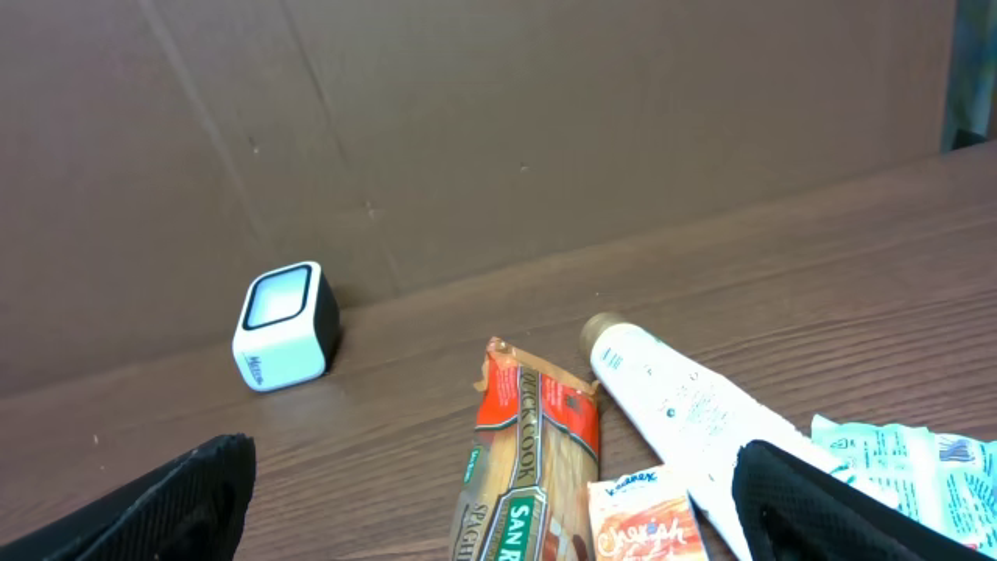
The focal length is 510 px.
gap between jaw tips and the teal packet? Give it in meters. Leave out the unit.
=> 0.262
